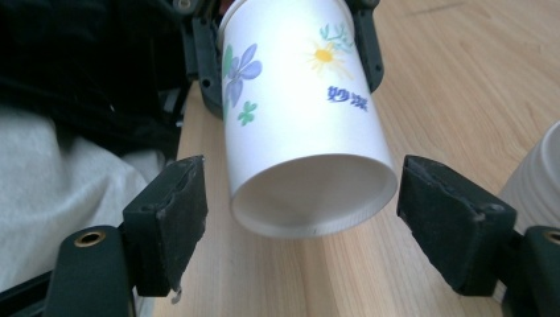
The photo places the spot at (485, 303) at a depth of 178 mm.
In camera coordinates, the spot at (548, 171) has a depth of 119 mm.
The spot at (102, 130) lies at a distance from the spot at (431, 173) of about 303 mm.
